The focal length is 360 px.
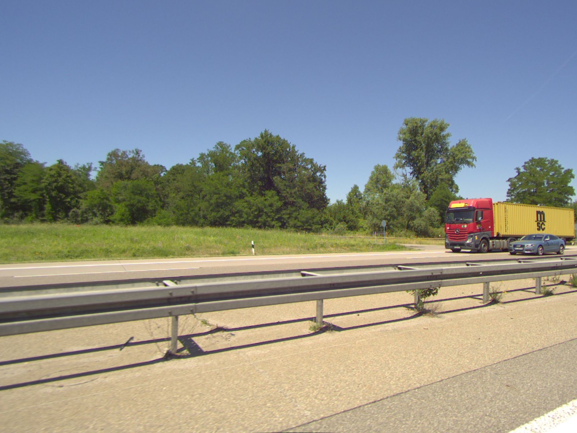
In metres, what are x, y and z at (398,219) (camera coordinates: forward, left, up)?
(76.15, -23.75, -0.62)

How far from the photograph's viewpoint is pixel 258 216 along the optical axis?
73.8 m

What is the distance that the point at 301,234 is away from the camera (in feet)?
114

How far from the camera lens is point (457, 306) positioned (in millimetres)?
6248

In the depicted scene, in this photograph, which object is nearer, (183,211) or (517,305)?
(517,305)

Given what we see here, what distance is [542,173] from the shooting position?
71.7 metres

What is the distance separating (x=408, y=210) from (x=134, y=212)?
57575 millimetres

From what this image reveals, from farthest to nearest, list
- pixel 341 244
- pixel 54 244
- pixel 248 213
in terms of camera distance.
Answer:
pixel 248 213 > pixel 341 244 > pixel 54 244

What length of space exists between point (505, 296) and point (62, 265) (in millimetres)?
15327

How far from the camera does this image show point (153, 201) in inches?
3058

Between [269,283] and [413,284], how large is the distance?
8.17 feet

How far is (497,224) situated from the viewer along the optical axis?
87.5 feet

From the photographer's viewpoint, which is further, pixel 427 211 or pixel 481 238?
pixel 427 211

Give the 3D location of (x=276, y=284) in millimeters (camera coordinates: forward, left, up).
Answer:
(4267, 141, -789)

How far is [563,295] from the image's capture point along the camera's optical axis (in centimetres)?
737

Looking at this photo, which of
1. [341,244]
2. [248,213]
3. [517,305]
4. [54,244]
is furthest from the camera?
[248,213]

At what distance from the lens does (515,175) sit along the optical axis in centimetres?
7537

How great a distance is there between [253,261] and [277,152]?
2583 inches

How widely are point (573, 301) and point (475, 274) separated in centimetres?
233

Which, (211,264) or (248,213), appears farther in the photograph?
(248,213)

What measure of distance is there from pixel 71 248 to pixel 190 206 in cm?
5591

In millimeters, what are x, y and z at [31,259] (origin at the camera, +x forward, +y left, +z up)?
(17777, 12585, -2013)

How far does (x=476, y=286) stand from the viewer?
8.48m
